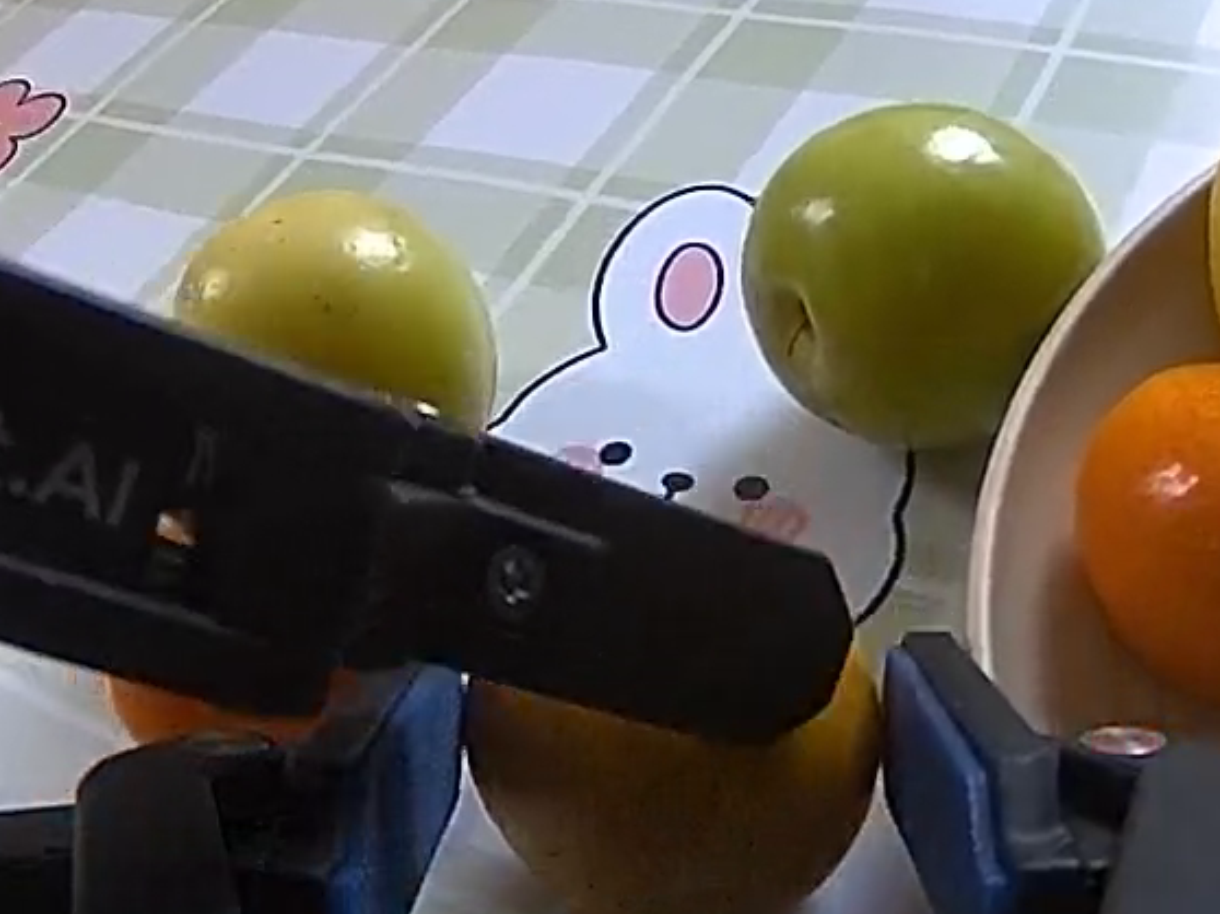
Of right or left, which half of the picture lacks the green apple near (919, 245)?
left
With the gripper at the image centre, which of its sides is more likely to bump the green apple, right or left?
right
